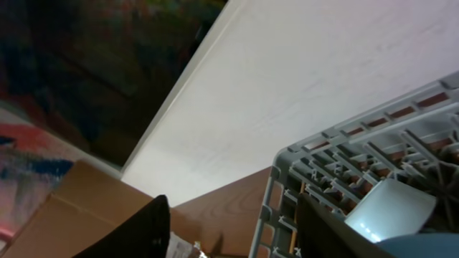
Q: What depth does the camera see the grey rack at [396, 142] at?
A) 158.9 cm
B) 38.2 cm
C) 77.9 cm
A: B)
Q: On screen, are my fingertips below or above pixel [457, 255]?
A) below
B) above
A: B)
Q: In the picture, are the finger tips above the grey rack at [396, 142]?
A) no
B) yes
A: A)
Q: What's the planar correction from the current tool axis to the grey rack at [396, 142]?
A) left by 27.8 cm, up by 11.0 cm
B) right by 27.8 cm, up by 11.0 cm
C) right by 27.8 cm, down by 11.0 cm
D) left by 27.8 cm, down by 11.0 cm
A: C)
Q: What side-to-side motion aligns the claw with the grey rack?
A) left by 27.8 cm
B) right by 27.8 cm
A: B)
